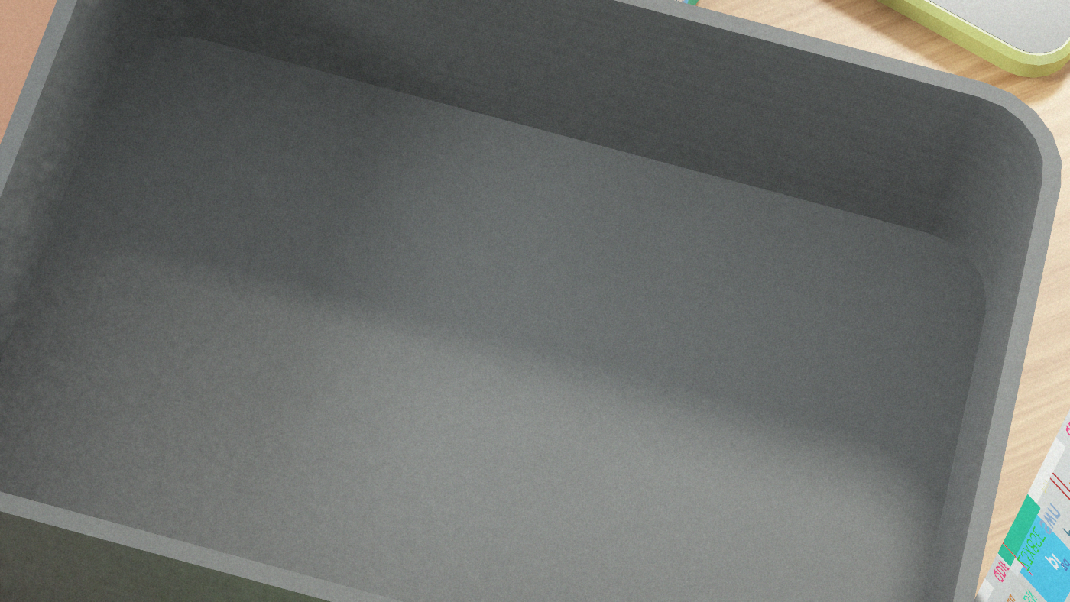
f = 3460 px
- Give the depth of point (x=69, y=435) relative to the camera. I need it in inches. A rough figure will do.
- 27 inches
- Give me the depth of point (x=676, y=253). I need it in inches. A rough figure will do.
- 28 inches
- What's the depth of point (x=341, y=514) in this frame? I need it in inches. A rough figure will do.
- 27 inches
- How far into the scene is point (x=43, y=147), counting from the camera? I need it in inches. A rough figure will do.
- 27 inches
